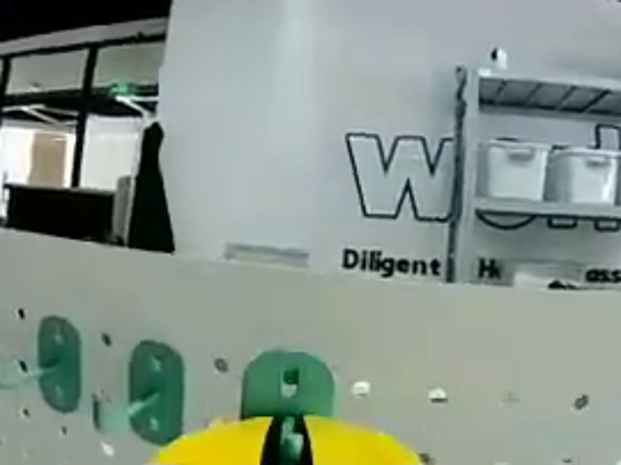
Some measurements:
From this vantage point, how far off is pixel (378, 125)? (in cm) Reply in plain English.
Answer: The z-distance from the camera to pixel (378, 125) is 268.2 centimetres.
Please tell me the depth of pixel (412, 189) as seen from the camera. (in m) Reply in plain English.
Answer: Pixel (412, 189) has a depth from the camera of 2.660 metres.
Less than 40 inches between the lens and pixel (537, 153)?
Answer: nope
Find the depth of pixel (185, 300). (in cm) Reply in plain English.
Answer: In this image, the depth of pixel (185, 300) is roughly 17.3 centimetres.
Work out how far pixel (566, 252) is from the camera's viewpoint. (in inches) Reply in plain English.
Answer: Relative to the camera, pixel (566, 252) sits at a depth of 98.3 inches.
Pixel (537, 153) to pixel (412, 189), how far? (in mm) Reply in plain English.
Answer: Between pixel (537, 153) and pixel (412, 189), the distance is 856 millimetres.
